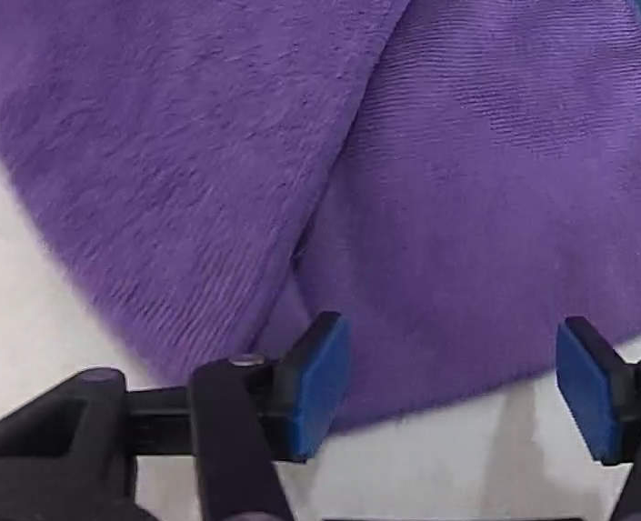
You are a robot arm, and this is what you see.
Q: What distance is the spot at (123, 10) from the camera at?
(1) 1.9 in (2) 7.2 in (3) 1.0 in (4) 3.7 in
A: 2
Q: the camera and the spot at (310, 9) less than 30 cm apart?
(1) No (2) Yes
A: 2
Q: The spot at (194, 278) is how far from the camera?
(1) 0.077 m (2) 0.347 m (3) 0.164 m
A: 3
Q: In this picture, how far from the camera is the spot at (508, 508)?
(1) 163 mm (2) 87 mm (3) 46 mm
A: 1
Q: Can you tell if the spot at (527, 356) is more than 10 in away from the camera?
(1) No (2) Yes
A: 1
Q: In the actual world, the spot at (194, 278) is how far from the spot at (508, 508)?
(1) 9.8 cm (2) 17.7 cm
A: 1
